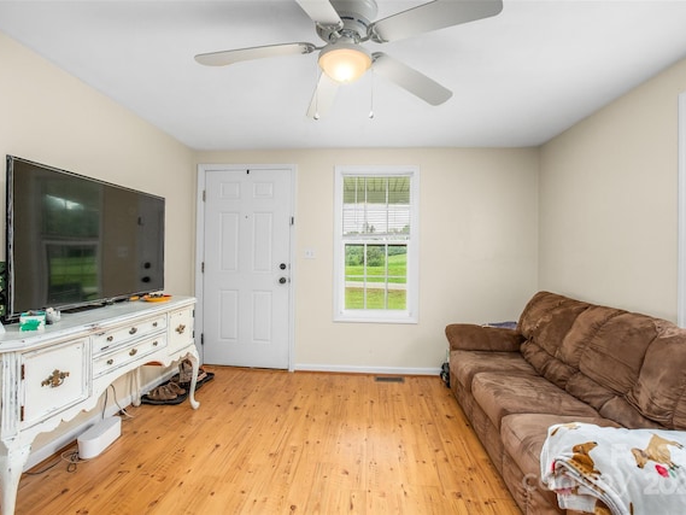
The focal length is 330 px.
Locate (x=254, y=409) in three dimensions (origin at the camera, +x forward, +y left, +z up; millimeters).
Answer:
(2764, 725, -1260)

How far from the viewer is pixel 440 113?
8.94 ft

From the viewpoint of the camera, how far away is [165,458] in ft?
6.89

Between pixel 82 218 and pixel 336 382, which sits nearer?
pixel 82 218

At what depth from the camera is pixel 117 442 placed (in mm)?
2280

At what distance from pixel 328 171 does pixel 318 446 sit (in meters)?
2.63

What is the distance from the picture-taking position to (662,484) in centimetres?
109

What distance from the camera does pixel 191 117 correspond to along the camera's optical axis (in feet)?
9.44

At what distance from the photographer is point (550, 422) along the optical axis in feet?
5.44

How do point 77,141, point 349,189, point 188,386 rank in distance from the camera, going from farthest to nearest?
point 349,189 → point 188,386 → point 77,141

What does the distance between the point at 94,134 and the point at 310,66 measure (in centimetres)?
167

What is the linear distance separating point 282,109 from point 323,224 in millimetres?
1317

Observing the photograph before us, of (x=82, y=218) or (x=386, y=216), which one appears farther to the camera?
(x=386, y=216)

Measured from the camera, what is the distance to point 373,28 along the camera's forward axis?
139 cm

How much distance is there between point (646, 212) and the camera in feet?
7.01

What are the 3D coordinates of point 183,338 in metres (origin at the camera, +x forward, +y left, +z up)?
(2.63, 1.25, -0.64)

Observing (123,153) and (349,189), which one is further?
(349,189)

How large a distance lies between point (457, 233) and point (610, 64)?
188 cm

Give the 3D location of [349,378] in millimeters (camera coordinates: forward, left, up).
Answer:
(3487, -68, -1270)

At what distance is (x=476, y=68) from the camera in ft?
6.71

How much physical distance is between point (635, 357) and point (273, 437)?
228cm

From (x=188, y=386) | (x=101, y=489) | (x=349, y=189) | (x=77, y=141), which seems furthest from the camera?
(x=349, y=189)

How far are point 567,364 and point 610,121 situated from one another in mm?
1831
